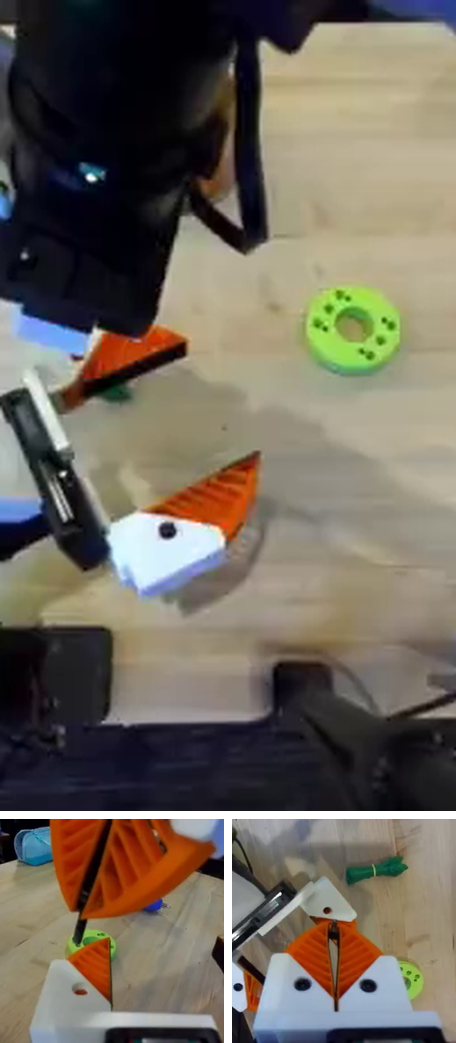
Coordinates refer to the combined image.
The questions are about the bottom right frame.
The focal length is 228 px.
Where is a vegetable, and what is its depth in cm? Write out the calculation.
Pixel: (376, 869)
Opposite edges: (347, 875), (404, 864)
Span in the image = √((404 − 347)² + (875 − 864)²) = 58 px
True span ≈ 9.3 cm
Distance = focal length × true span ÷ span in the image = 228 × 9.3 ÷ 58 = 36.6 cm
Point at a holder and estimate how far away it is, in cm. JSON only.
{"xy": [265, 912], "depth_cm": 21.2}
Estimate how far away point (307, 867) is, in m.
0.385
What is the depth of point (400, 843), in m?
0.379
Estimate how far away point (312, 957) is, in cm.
16.5
